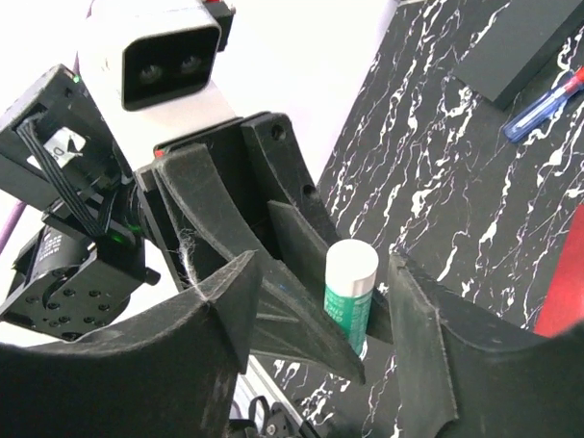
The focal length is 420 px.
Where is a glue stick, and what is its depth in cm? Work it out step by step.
Location: (350, 255)
Edge pixels: (325, 291), (370, 299)
Size in the image = sqrt((370 - 325)^2 + (299 - 291)^2) = 46 px
Real size ≈ 1.8 cm
Distance from the camera = focal length * real size / size in the image = 420 * 1.8 / 46 = 16.4 cm
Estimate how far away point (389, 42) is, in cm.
77.5
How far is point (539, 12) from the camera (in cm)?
51.2
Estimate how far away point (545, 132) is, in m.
0.48
